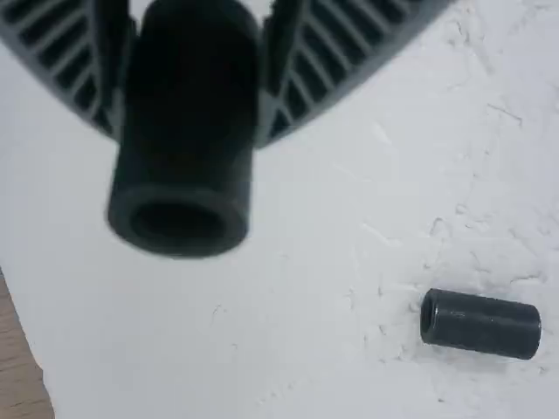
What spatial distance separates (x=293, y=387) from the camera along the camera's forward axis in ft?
0.80

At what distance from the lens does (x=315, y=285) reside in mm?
260

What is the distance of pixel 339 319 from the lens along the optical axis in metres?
0.25

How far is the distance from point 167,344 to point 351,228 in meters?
0.14

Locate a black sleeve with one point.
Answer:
(182, 175)

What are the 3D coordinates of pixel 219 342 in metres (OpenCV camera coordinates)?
(-0.045, 0.085, 0.254)

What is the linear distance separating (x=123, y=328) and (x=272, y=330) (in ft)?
0.32

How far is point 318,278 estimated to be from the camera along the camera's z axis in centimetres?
26.1

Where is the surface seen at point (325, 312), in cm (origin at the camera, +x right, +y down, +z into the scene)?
(2.3, 6.7, 25.5)

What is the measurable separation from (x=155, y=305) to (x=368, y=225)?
0.15 m

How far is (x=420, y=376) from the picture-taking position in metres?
0.24

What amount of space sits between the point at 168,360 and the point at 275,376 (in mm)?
70

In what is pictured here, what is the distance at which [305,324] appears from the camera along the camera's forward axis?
0.25m

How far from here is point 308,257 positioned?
26.5 cm

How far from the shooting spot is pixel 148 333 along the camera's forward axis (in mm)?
258
